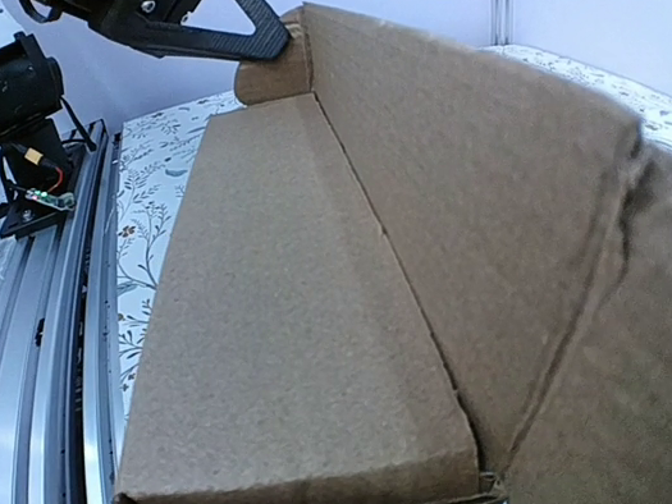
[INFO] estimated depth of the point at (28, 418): 17 centimeters
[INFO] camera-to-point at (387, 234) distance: 9 centimeters
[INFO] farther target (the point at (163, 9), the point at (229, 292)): the point at (163, 9)
